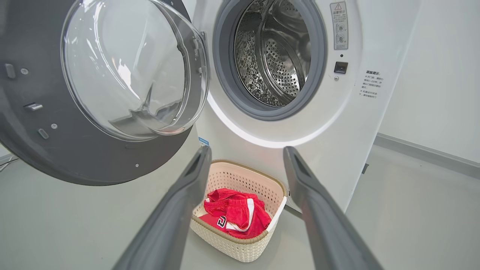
- true distance the washing machine @ (110, 110) to the cream basket @ (230, 175) (inches): 15.0
- the sticker @ (372, 81) long side (inches): 1.7
- the cream basket distance to camera (inches): 23.3
